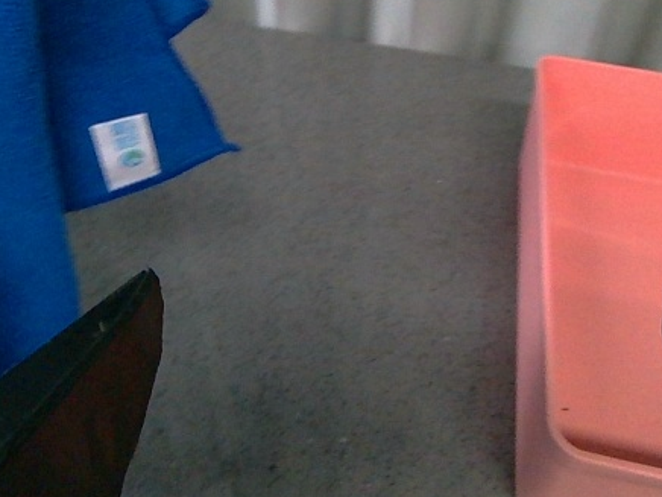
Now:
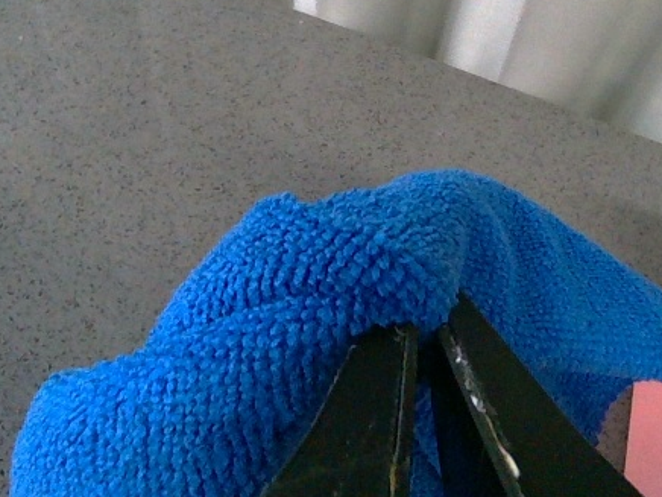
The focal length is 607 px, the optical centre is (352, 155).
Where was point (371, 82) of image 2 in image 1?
[324, 59]
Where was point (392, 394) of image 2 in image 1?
on the gripper
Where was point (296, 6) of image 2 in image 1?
[261, 24]
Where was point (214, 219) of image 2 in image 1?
[241, 144]
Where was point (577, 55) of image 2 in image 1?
[457, 20]
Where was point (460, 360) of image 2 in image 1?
on the gripper
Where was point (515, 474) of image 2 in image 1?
on the gripper
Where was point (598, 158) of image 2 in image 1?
[482, 80]
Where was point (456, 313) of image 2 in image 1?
on the gripper
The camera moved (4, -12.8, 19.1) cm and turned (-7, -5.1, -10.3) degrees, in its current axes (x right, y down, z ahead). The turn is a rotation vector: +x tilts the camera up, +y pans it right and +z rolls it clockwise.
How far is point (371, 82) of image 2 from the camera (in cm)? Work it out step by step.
Match in image 1: (324, 59)
Lens distortion: small
Corrected for the turn = (324, 59) rotated by (7, 5.1, 10.3) degrees = (403, -17)
Parallax in y = -17 - 82 = -99 px
Pixels from centre = -17 - 155 = -172 px
Depth = (focal length * move down - pixels from centre * move ahead) / parallax = (607 * (-12.8) - (-172) * 19.1) / (-99) = (-7769.6 - (-3285.2)) / (-99) = -4484.4 / (-99) = 45.3 cm
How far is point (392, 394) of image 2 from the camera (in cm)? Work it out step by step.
Match in image 1: it moves with the camera, so can't triangulate
Depth ~ 7.0 cm
